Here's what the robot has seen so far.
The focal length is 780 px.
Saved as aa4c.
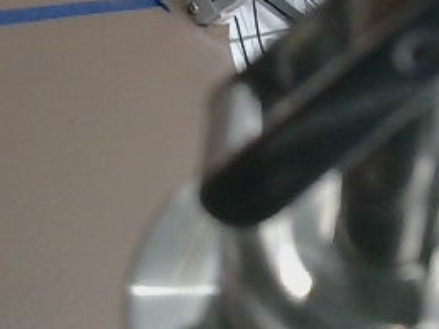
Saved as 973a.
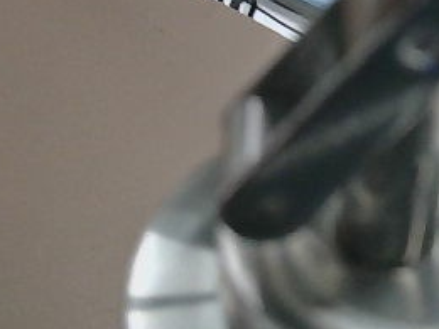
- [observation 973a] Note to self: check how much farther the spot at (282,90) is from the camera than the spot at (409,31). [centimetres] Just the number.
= 3.0
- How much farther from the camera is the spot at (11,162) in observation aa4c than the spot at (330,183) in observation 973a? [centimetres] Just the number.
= 31.6
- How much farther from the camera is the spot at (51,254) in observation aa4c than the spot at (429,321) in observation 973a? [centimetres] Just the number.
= 30.4
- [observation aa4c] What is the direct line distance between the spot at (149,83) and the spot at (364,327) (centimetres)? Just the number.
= 45.6
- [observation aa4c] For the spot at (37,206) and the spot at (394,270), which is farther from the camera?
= spot at (37,206)
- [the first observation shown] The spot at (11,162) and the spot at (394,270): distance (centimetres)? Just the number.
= 34.0
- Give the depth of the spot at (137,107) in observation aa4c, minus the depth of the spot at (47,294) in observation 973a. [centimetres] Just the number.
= 14.8
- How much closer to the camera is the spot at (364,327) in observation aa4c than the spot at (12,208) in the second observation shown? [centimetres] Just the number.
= 30.0
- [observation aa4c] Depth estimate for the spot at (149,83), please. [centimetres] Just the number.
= 56.2
